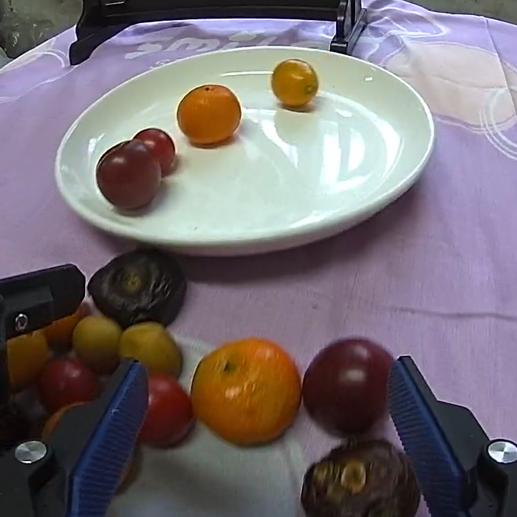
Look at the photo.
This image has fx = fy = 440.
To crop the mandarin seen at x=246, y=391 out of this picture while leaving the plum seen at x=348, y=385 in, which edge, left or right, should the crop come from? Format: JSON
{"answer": "left"}
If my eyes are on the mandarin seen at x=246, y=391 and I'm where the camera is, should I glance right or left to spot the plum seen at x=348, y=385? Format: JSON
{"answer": "right"}
